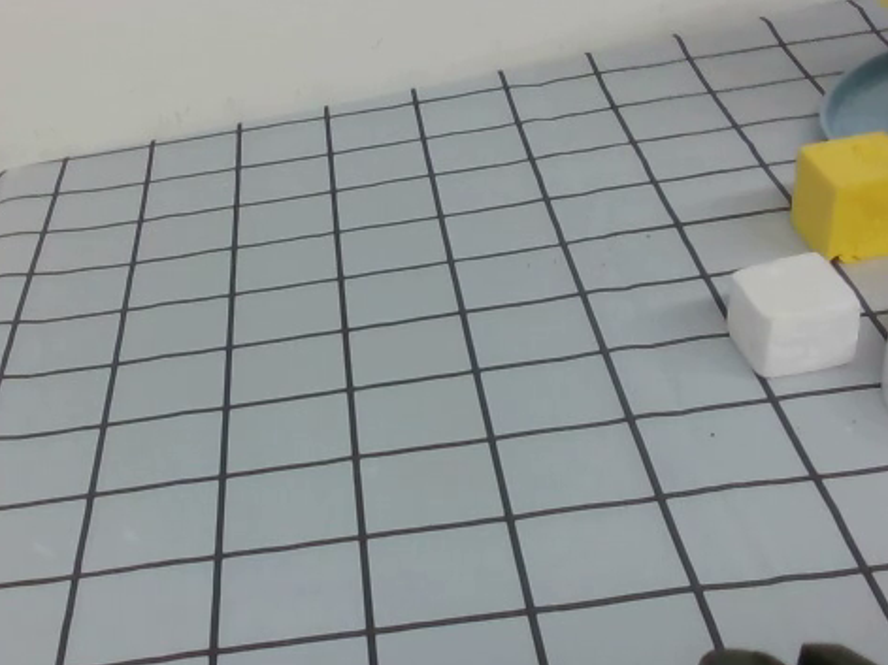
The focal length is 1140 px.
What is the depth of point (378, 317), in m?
0.474
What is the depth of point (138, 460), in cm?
42.4
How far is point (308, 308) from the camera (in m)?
0.487
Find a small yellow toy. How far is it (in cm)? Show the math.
Position in the image: (858, 185)
Opposite edges: (858, 136), (858, 259)
Span in the image = 259 - 136 = 123 px
Real span ~ 4.8 cm
Distance from the camera = focal length * real span / span in the image = 1140 * 4.8 / 123 = 44.5 cm
